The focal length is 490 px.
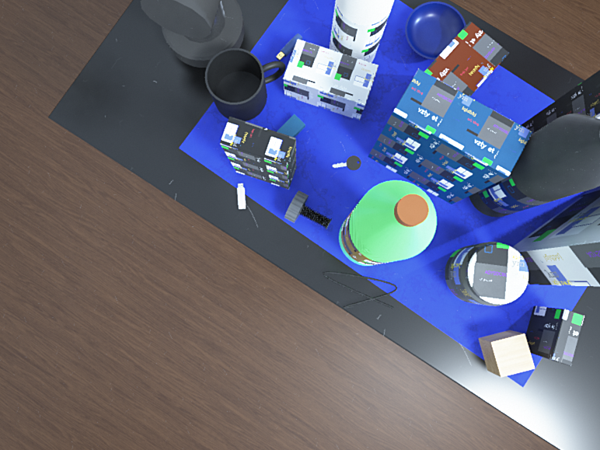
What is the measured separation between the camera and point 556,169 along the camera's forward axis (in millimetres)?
538

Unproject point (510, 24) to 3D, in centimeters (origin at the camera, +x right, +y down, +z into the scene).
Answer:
(77.2, -73.6, 181.1)

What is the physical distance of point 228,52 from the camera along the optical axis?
72.9 centimetres

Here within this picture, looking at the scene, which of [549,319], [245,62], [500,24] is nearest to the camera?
[549,319]

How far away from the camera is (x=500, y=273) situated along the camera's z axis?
666mm

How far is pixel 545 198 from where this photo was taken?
1.988 feet

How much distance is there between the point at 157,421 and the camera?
1.650m

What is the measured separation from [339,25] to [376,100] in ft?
0.498

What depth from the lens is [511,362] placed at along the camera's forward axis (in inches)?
27.68

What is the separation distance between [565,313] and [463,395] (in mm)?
1110

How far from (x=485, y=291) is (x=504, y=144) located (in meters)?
0.204

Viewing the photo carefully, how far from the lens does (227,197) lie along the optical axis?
779mm

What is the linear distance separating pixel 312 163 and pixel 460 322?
33.6 cm

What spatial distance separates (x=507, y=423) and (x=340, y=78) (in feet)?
4.682

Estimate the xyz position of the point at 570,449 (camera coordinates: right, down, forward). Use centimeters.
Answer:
(40.4, 33.6, 73.9)

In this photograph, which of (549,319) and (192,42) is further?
(192,42)

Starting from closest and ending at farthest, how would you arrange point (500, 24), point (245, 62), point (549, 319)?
point (549, 319), point (245, 62), point (500, 24)

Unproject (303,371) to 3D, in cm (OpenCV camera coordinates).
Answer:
(1.2, 49.9, 167.0)

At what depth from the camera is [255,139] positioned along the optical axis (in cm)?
61.7

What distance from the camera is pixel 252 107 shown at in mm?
747

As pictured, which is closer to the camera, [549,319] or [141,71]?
[549,319]

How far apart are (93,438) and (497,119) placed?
1.641 metres
